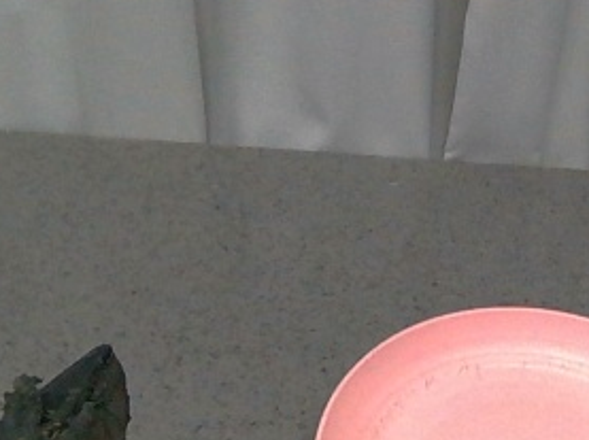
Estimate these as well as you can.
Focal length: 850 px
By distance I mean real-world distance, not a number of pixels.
straight-line distance the spot at (241, 213) to the spot at (171, 79) = 14 centimeters
the spot at (198, 356) distance from lens = 51 centimeters
the spot at (196, 292) depth value = 56 centimeters
range to the spot at (307, 115) = 70 centimeters
farther object (the spot at (171, 79) | the spot at (500, 290)) = The spot at (171, 79)
the spot at (241, 213) observed depth = 63 centimeters
range the spot at (198, 356) to the spot at (196, 292) = 6 centimeters
sensor-to-spot at (186, 73) distance = 69 centimeters
